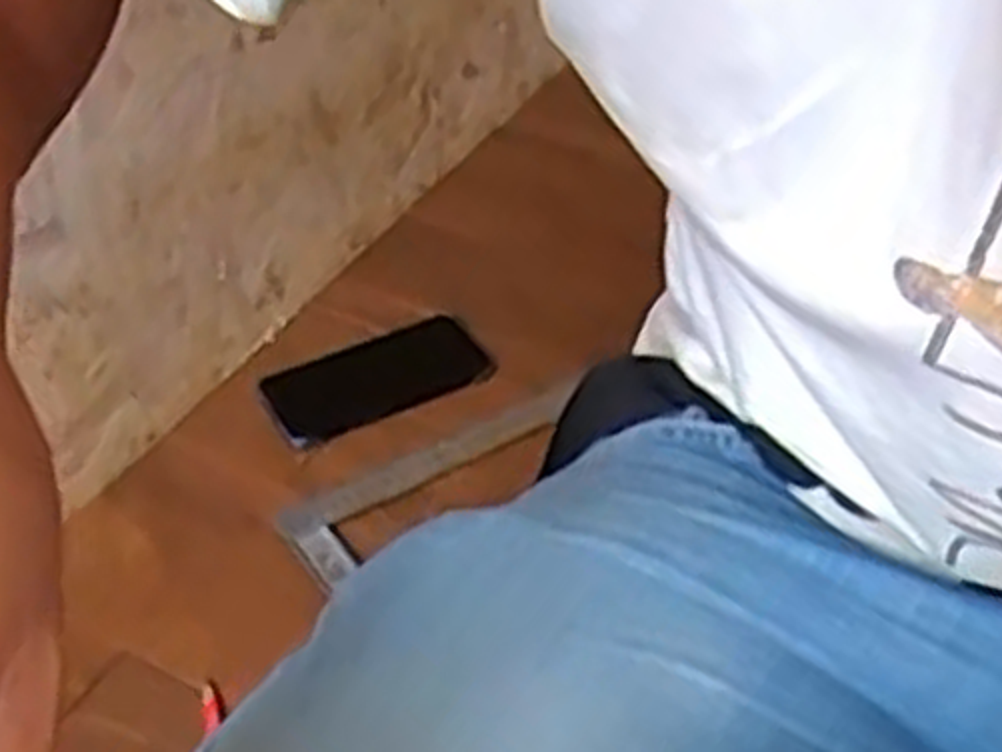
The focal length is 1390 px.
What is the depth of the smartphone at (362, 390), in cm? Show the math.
Opposite edges: (272, 419), (477, 340)
Physical span parallel to the image plane ≈ 15.6 cm
Span in the image = √((477 − 272)² + (419 − 340)²) = 220 px
Distance from the camera = focal length × physical span / span in the image = 1390 × 15.6 / 220 = 98.6 cm
